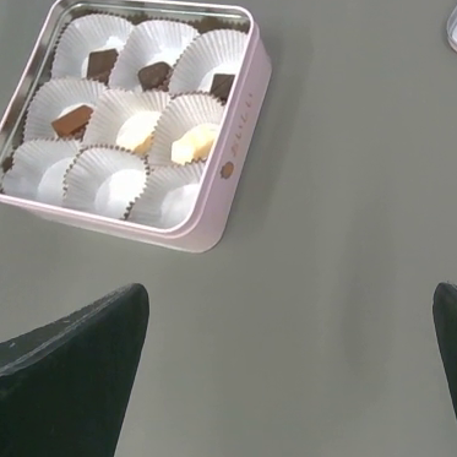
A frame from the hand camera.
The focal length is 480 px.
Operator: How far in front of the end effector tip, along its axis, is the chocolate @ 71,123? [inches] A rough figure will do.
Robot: ~9 inches
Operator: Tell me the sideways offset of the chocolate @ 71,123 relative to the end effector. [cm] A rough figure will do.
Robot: 18 centimetres left
